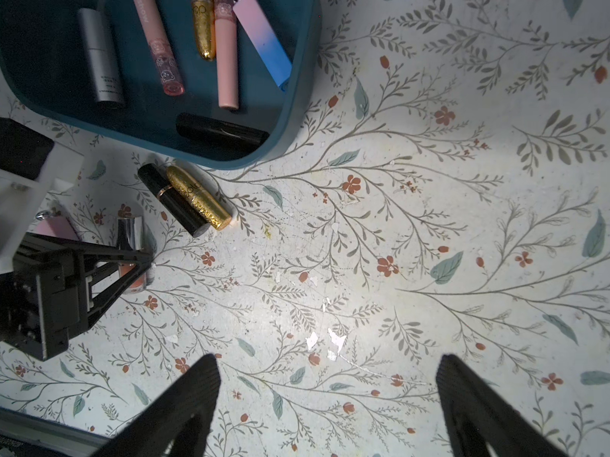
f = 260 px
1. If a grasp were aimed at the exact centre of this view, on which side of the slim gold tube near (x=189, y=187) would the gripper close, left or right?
right
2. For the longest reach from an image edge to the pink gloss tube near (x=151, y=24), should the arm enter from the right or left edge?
right
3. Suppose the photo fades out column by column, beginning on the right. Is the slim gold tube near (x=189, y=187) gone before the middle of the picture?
no
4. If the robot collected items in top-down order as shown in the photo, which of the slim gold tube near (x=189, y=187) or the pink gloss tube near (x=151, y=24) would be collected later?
the slim gold tube
